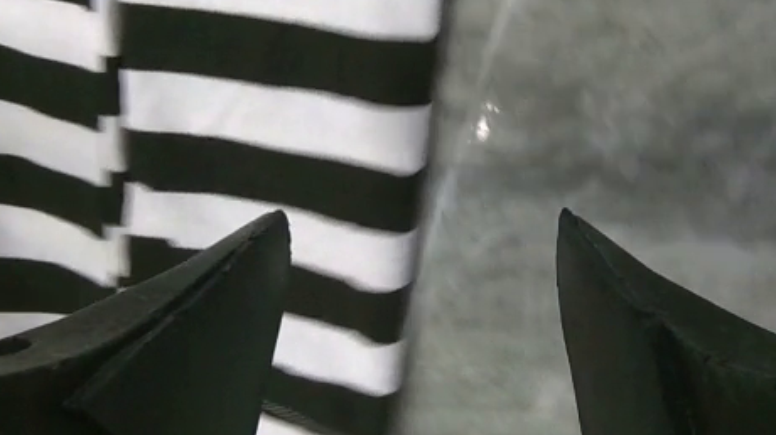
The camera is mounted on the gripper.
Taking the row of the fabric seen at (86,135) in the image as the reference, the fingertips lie below it.
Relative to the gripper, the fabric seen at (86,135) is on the left.
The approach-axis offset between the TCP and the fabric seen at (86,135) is 56mm.
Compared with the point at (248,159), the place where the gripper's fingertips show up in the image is lower.
